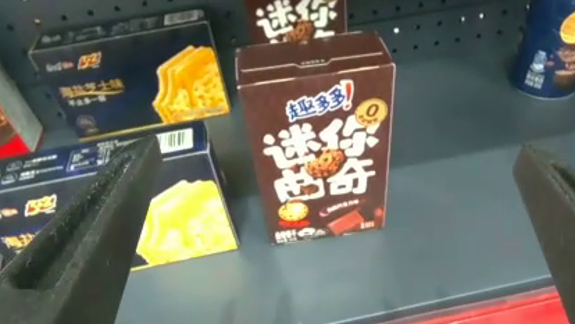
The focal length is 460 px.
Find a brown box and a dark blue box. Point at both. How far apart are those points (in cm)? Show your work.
Brown box: at (315, 86), depth ~ 26.1 cm
Dark blue box: at (13, 191), depth ~ 28.1 cm
Gap in the image plane ~ 19.7 cm
Depth gap = 28.1 - 26.1 = 2.0 cm
Straight-line distance = sqrt(gap in the image plane**2 + depth gap**2) = sqrt(19.7**2 + 2.0**2) = 19.8 cm
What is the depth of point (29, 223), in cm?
30.1
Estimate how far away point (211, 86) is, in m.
0.465
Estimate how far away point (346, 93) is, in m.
0.268
